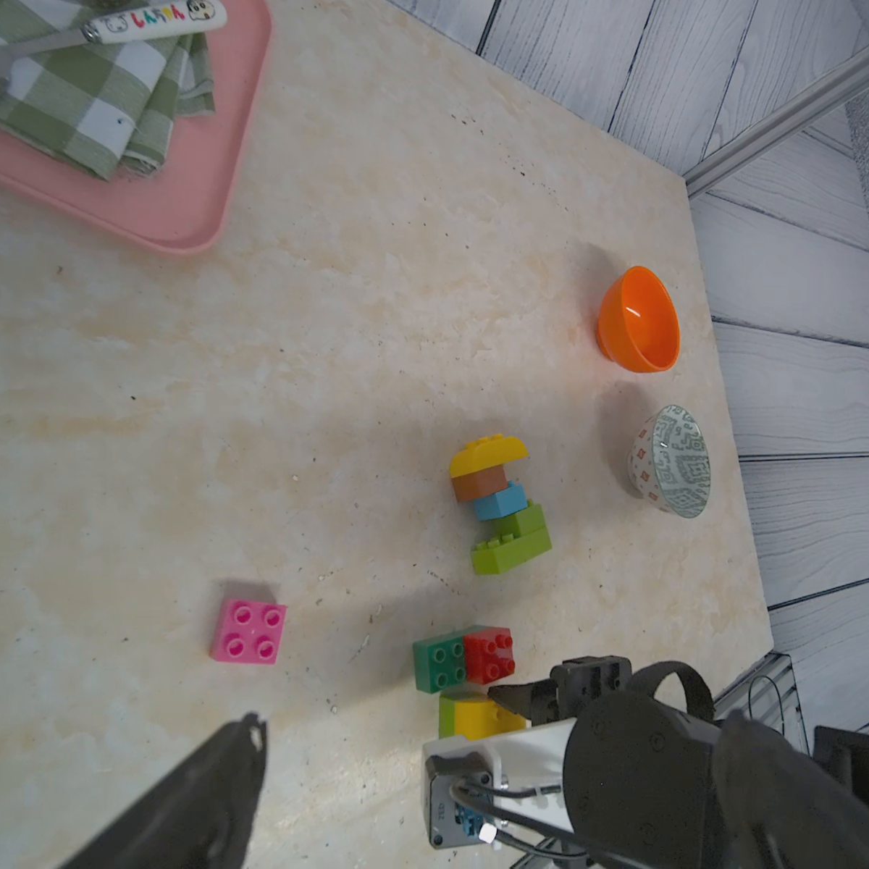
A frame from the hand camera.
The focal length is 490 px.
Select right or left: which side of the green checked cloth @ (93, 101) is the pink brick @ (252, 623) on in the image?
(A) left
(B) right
B
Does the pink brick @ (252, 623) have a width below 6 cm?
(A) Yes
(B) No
A
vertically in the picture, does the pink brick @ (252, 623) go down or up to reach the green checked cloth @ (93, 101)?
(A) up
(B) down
A
